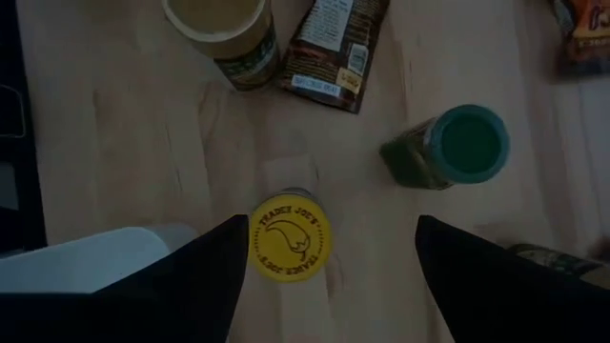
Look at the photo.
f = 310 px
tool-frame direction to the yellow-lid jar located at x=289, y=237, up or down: down
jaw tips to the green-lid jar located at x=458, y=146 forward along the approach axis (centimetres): 7.1
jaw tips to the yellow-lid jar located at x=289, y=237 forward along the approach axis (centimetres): 5.0
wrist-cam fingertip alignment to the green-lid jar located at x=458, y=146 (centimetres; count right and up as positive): 7.4, 1.0
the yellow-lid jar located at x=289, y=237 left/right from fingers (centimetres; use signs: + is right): -2.0
